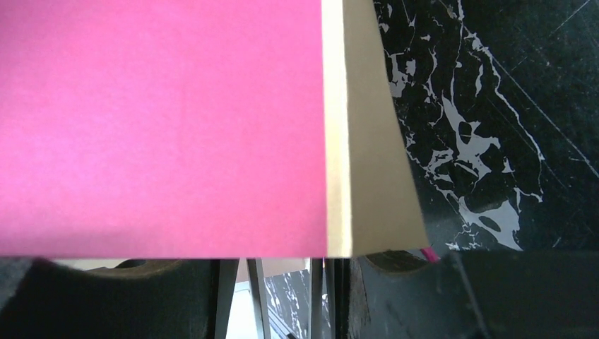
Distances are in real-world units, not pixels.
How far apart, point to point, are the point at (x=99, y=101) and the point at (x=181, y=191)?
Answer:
3.3 cm
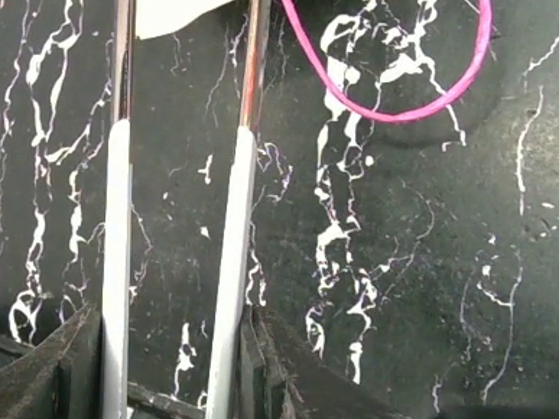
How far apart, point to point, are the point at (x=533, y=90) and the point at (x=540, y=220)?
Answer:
5.5 cm
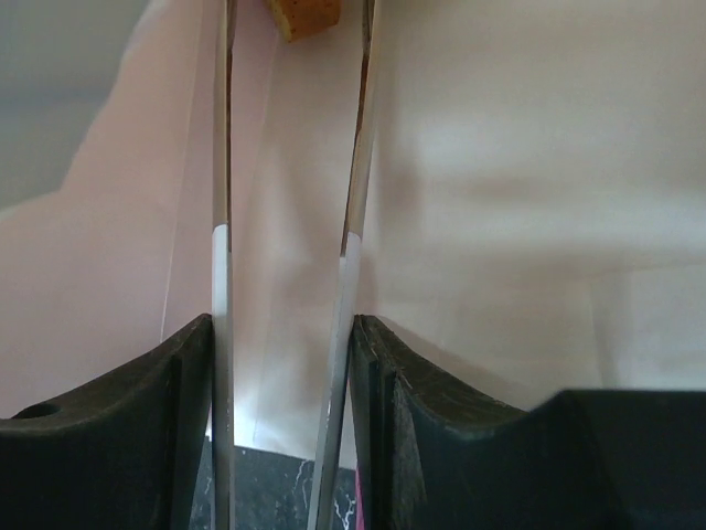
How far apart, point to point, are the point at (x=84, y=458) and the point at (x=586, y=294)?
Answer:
17.2 cm
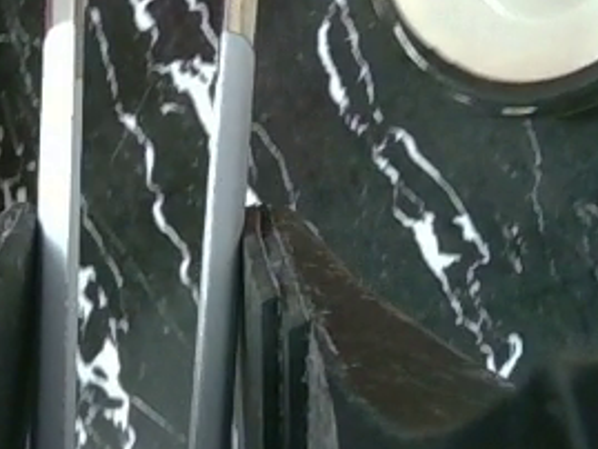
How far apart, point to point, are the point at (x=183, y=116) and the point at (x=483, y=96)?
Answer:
12.3 cm
